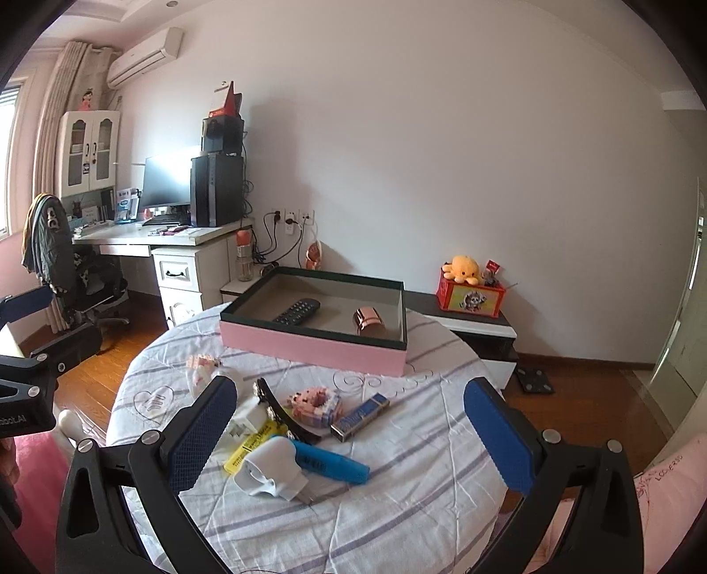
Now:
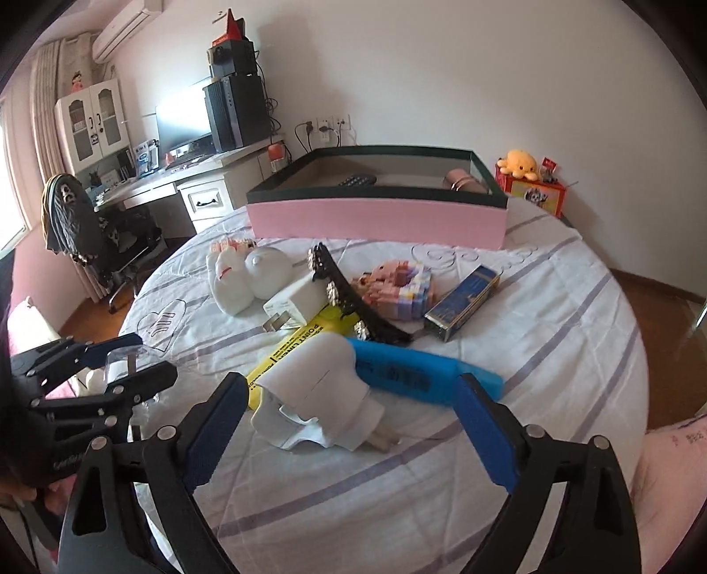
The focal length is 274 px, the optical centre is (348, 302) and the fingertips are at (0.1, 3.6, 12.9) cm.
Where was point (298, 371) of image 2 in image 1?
[267, 455]
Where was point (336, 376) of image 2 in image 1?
[286, 460]
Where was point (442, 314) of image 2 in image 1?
[341, 426]
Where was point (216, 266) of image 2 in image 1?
[193, 376]
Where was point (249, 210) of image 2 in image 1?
[220, 326]
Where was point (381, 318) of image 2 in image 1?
[301, 427]
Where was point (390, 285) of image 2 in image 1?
[310, 405]
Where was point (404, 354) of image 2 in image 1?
[312, 450]
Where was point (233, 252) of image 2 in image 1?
[203, 369]
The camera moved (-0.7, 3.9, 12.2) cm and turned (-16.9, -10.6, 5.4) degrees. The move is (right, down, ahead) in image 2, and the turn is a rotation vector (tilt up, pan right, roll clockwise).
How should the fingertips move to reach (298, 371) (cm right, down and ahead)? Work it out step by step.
Same point in image 1: (267, 455)
Lens distortion: too large to triangulate
Depth by eye ≈ 11.3 cm
Right of the camera ≈ -2.1 cm
Down from the camera ≈ 3.0 cm
From the fingertips = (right, down, depth) − fingertips = (-2.1, 3.0, 11.3) − (0.1, 3.6, 12.9) = (-2.2, -0.6, -1.6) cm
Between the fingers? maybe
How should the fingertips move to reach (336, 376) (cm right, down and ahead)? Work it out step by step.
Same point in image 1: (286, 460)
Lens distortion: too large to triangulate
Depth by eye ≈ 11.9 cm
Right of the camera = (x − centre x) × depth ÷ focal length = (336 − 348) × 11.9 ÷ 274 = -0.5 cm
Down from the camera = (y − centre y) × depth ÷ focal length = (376 − 302) × 11.9 ÷ 274 = 3.2 cm
From the fingertips = (right, down, depth) − fingertips = (-0.5, 3.2, 11.9) − (0.1, 3.6, 12.9) = (-0.6, -0.4, -1.0) cm
Between the fingers? yes
